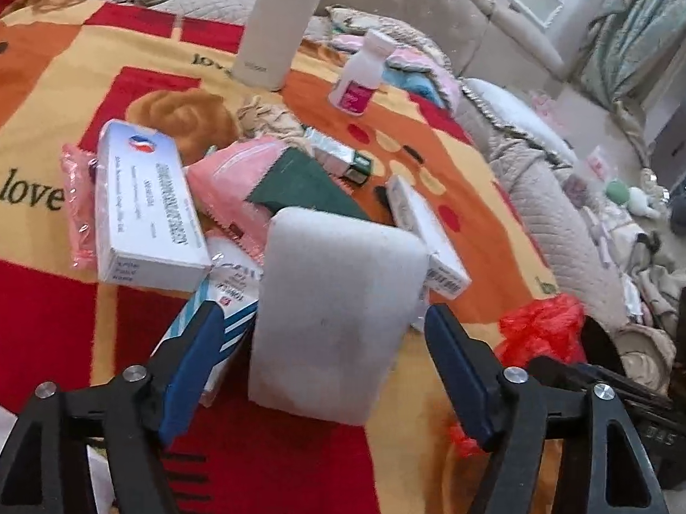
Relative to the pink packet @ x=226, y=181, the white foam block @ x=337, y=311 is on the right in the image.
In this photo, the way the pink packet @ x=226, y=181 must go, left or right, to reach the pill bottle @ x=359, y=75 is right.
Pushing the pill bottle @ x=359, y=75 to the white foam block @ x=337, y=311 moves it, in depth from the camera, closer
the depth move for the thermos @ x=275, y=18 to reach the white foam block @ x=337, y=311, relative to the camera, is closer
